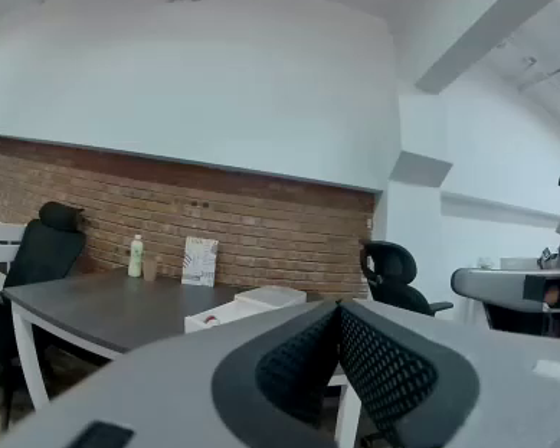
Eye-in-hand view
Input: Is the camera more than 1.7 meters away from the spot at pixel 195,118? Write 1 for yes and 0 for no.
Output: 0
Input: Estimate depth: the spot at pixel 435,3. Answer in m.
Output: 0.72
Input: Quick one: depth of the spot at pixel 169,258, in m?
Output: 1.35
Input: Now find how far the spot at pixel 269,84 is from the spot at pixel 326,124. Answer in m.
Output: 0.46
